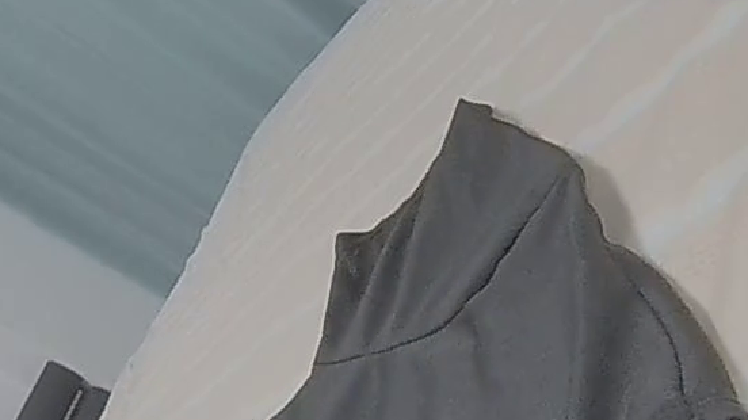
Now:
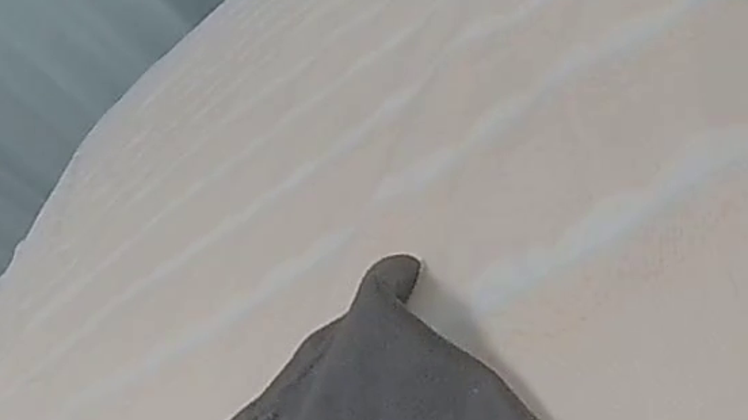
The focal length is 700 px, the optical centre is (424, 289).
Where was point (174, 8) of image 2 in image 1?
[312, 19]
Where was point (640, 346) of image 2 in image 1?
[579, 107]
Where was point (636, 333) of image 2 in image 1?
[578, 104]
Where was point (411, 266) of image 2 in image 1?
[488, 113]
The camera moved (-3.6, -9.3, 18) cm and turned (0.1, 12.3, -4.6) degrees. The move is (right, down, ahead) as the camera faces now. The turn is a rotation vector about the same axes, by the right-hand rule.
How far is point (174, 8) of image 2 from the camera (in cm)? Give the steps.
Same point in image 1: (312, 19)
Lens distortion: too large to triangulate
Depth by eye: about 141.8 cm
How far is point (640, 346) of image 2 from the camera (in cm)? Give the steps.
Same point in image 1: (579, 107)
Lens distortion: small
With the camera's turn undone = (579, 107) rotated by (-0.1, -12.3, 4.6) degrees = (440, 120)
Shift in y = 120 - 346 = -226 px
Pixels from centre = 120 - 289 = -169 px
Depth = (focal length * move down - pixels from centre * move ahead) / shift = (700 * (-9.3) - (-169) * 18) / (-226) = (-6510 - (-3042)) / (-226) = -3468 / (-226) = 15.3 cm
